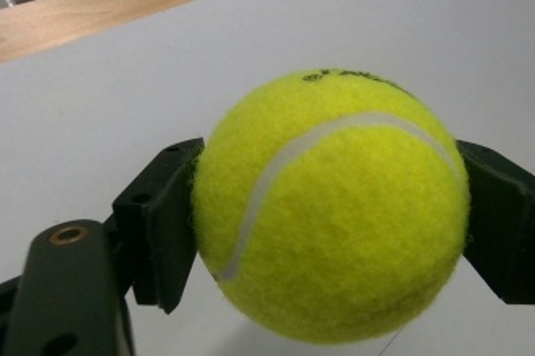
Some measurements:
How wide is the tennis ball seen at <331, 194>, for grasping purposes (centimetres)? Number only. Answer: 6.4
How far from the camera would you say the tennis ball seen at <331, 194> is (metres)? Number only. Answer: 0.066
